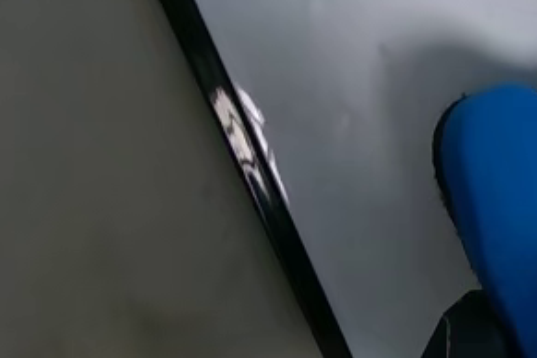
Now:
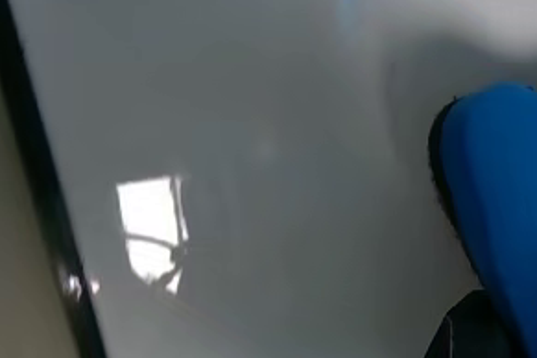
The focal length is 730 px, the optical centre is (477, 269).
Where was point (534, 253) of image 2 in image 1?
moved
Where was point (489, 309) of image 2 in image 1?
on the gripper
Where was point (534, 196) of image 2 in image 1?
moved
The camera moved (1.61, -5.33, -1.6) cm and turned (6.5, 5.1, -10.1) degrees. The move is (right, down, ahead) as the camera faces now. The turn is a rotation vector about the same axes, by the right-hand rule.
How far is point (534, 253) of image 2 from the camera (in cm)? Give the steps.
In image 1: it moved, so can't triangulate
Depth ≈ 10.9 cm
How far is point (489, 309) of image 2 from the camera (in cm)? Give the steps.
In image 1: it moves with the camera, so can't triangulate
Depth ≈ 11.0 cm
